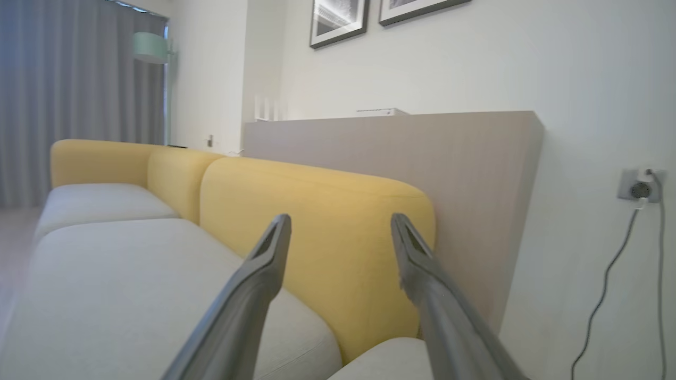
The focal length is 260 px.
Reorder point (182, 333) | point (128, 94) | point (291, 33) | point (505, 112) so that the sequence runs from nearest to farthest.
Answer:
point (182, 333) < point (505, 112) < point (291, 33) < point (128, 94)

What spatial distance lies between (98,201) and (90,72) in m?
1.907

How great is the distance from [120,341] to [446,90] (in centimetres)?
121.5

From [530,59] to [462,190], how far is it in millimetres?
520

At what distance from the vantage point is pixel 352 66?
1.372 m

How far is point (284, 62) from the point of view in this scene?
1.779 m

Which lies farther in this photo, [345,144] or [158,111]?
[158,111]

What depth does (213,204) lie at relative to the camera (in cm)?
121.7

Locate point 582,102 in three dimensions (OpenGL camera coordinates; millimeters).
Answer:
(722, 259, -746)

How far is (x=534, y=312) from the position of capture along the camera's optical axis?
0.812 meters

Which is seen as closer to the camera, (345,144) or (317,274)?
(317,274)

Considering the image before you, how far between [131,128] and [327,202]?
3.020 metres

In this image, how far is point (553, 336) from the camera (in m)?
0.771

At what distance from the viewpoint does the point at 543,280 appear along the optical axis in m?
0.800

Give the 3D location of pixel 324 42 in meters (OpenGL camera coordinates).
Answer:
(-0.077, 0.828, -1.481)

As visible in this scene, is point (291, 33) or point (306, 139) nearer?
point (306, 139)

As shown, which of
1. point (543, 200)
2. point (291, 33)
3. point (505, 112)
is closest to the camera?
point (505, 112)

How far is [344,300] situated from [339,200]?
0.820 feet

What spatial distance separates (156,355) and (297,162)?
37.80 inches

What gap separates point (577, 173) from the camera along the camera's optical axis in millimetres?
749

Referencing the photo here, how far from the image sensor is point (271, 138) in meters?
1.438

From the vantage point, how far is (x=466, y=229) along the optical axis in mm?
726

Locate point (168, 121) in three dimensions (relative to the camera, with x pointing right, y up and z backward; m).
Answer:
(-1.811, 0.736, -2.783)
